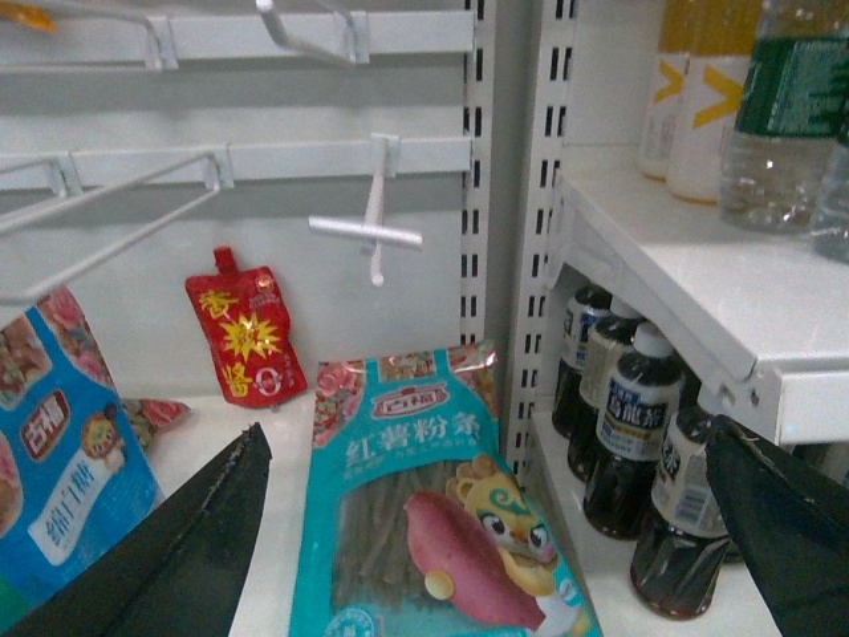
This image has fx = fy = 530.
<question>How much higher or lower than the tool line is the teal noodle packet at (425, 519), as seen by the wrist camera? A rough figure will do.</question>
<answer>down: 25 cm</answer>
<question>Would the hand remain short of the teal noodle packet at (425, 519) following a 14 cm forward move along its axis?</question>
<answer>yes</answer>
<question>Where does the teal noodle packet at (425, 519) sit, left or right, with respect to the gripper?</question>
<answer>left</answer>
